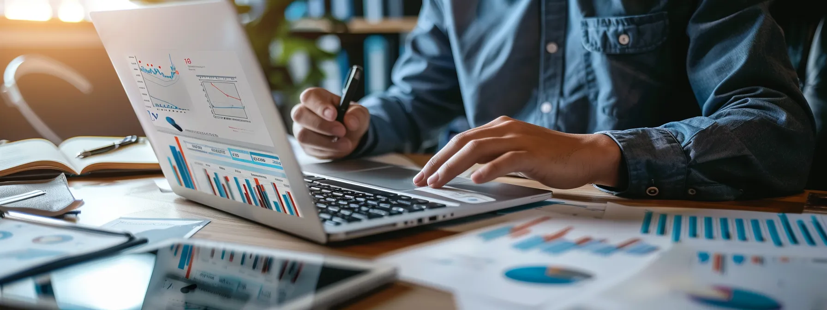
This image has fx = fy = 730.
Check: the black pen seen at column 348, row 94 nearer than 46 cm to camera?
no
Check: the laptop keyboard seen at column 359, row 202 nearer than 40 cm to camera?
no
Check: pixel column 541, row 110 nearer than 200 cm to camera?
yes
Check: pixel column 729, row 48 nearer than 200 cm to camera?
yes
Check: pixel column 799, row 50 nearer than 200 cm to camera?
yes
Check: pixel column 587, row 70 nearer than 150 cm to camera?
yes
